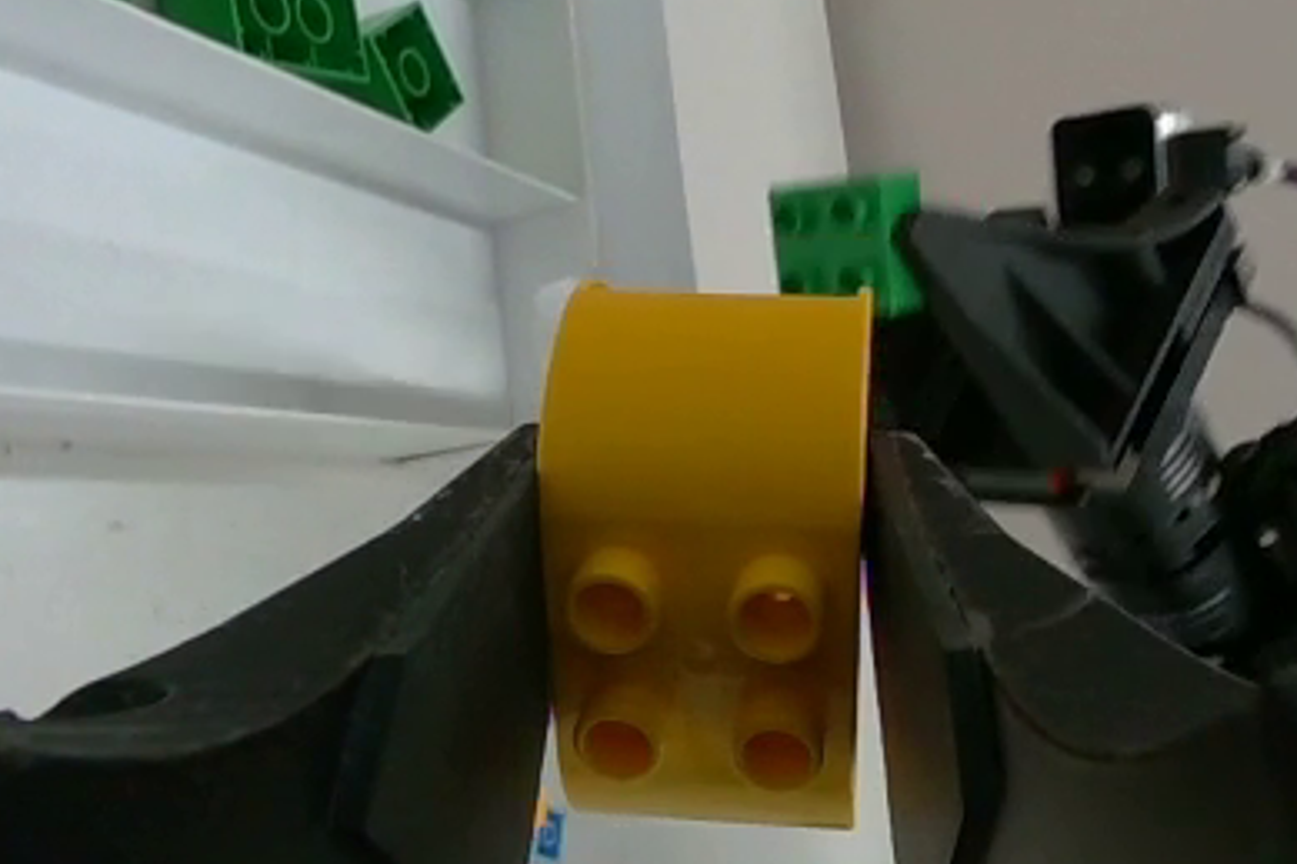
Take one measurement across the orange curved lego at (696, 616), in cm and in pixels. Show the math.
Physical span ≈ 5.5 cm
Edge pixels: (689, 817), (709, 297)
Apparent span = √((709 − 689)² + (817 − 297)²) = 520 px
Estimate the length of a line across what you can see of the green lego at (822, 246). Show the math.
Physical span ≈ 3.0 cm
Edge pixels: (775, 248), (895, 245)
Apparent span = √((895 − 775)² + (248 − 245)²) = 120 px
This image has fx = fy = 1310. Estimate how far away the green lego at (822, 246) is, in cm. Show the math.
Depth = focal length × physical span ÷ apparent span = 1310 × 3.0 ÷ 120 = 32.8 cm
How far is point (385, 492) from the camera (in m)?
0.35
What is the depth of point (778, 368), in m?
0.13
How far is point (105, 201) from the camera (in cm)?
27.7
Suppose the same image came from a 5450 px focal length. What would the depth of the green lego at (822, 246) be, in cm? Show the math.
Depth = focal length × physical span ÷ apparent span = 5450 × 3.0 ÷ 120 = 136.2 cm
